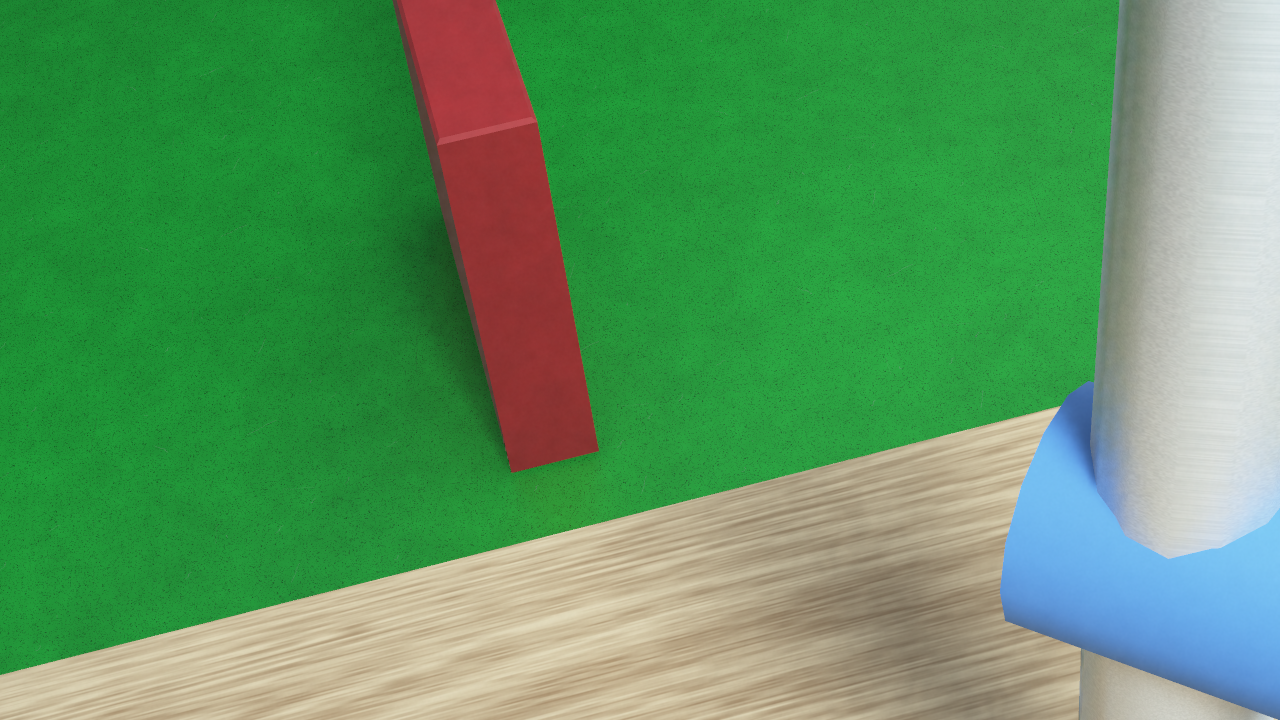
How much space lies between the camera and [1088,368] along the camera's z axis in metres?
2.105

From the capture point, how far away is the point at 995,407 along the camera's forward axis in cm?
208.0

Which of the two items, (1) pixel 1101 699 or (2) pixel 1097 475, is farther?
(1) pixel 1101 699

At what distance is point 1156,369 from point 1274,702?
0.272 ft

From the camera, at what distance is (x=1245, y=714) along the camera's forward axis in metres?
0.483

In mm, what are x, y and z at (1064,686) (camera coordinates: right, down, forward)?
(138, 106, 681)

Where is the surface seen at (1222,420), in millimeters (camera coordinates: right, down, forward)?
(117, 12, 420)

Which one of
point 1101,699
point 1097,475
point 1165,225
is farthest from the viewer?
point 1101,699

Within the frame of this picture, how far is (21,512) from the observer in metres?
2.137

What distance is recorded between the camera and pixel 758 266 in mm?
2285

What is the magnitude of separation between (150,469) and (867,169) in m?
0.864

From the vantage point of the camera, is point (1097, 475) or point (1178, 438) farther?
point (1097, 475)

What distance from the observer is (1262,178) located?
383mm

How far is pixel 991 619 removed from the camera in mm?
705

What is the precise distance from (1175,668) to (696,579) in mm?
294

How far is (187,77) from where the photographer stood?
270.1cm

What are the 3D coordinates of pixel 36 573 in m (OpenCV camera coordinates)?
(-0.597, 0.211, 2.069)

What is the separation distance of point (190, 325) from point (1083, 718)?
192.1cm

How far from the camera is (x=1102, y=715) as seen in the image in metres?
0.496

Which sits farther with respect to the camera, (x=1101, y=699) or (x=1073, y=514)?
(x=1101, y=699)

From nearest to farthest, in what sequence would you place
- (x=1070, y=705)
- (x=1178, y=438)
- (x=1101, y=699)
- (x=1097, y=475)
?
(x=1178, y=438) < (x=1097, y=475) < (x=1101, y=699) < (x=1070, y=705)

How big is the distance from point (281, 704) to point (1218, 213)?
424mm

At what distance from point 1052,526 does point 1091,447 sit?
1.9cm
